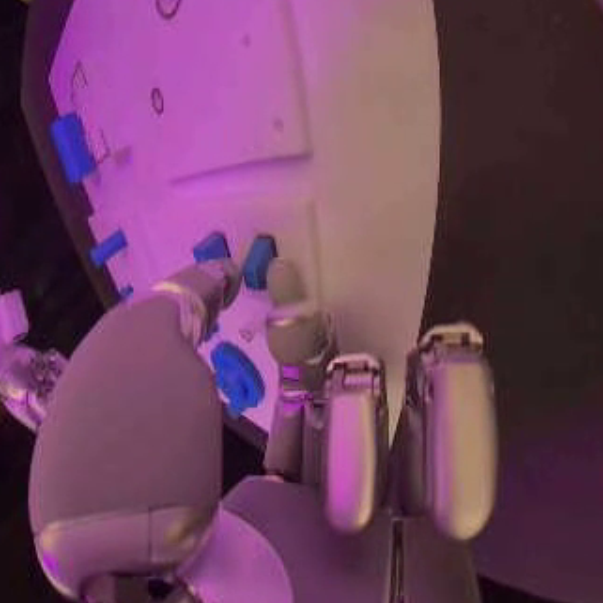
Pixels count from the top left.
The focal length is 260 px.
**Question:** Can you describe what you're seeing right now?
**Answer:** My metallic robotic hand is reaching toward small blue pieces on a pale board with a curved edge, under pink-purple light.

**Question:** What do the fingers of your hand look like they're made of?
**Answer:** They look like they're made of smooth metal or metallic-coated plastic.

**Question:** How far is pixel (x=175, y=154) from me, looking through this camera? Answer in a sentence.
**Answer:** It's 13.3 cm away.

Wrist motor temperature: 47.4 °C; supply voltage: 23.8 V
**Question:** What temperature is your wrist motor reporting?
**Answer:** My wrist motor is reporting 47.4 °C.

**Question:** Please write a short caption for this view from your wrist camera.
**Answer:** A robotic hand reaches for blue pieces under purple light.

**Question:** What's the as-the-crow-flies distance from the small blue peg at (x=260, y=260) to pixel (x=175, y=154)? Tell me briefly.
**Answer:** Estimated: 8.0 cm.

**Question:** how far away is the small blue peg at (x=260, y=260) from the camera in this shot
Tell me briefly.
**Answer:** Depth: 12.2 cm.

